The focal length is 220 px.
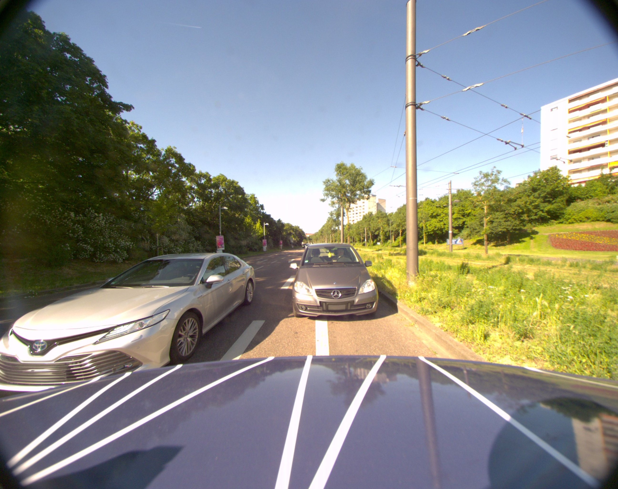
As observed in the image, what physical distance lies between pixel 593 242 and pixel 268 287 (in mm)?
41934

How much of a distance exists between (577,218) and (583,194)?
628cm

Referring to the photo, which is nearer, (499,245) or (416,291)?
(416,291)

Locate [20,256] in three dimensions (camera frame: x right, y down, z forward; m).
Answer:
(-15.33, 0.50, 11.48)

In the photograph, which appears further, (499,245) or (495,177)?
(499,245)

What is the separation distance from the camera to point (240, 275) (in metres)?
5.55

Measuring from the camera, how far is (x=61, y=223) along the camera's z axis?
43.6 feet

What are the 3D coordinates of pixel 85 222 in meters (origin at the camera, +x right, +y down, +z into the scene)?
(-14.86, -1.63, 14.35)

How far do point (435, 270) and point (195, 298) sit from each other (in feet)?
33.9

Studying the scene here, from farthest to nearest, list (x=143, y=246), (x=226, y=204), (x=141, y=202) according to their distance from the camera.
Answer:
(x=226, y=204), (x=141, y=202), (x=143, y=246)

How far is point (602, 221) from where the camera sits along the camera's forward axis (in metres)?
32.0

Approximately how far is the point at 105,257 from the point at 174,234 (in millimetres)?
9007

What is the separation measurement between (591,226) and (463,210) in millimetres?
17426

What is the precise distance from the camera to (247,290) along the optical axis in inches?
231

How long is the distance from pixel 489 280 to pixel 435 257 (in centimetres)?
1461

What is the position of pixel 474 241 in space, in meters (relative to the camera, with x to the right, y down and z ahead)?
(31.49, -1.05, 41.58)

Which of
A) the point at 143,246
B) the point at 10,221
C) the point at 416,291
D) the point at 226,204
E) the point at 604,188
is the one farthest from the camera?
the point at 604,188

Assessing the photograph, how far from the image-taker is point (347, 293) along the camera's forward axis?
416 cm

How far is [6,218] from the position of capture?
35.7ft

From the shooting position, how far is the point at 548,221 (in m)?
35.9

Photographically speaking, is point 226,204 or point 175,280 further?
point 226,204

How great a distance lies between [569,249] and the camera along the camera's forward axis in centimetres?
2709

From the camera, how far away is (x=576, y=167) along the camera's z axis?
5798cm
